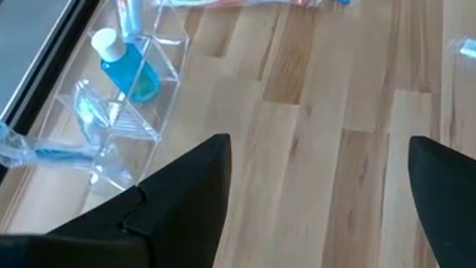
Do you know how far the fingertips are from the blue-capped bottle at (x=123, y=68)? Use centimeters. roughly 30.4 centimeters
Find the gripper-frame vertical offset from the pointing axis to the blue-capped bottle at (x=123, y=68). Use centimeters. 5.1 centimeters down
